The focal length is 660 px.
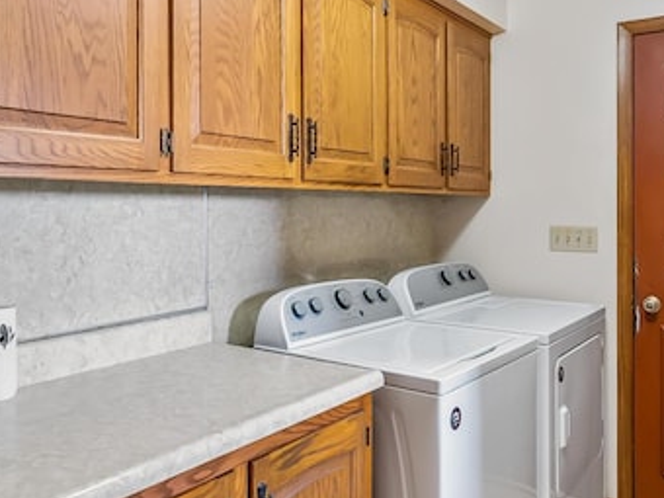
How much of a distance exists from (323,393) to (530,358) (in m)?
0.85

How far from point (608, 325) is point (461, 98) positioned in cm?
111

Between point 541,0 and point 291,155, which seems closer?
point 291,155

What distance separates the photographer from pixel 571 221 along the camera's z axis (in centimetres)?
282

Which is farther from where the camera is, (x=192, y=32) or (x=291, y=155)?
(x=291, y=155)

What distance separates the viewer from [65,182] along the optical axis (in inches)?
63.4

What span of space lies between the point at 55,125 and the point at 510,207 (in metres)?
2.17

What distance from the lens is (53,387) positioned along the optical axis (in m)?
1.49

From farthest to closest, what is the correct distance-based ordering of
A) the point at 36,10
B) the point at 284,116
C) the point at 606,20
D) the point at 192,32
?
the point at 606,20 → the point at 284,116 → the point at 192,32 → the point at 36,10

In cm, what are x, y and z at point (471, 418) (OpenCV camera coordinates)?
(36, 43, 170)

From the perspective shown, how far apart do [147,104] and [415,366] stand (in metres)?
0.91

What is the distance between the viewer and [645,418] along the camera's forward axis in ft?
8.96

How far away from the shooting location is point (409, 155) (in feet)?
7.70

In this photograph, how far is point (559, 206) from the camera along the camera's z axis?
2.84 m

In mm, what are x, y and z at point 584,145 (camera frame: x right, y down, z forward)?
(1068, -439, 2772)

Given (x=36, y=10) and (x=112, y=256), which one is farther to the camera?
(x=112, y=256)

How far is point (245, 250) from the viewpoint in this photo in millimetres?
2097

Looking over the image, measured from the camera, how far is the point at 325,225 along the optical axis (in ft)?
8.02

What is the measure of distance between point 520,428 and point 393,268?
1048 millimetres

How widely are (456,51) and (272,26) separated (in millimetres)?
1162

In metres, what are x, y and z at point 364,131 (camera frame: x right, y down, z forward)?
(0.10, -0.38, 2.10)

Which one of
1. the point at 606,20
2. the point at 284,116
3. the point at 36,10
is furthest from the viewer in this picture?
the point at 606,20

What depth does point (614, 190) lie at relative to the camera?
2.71m
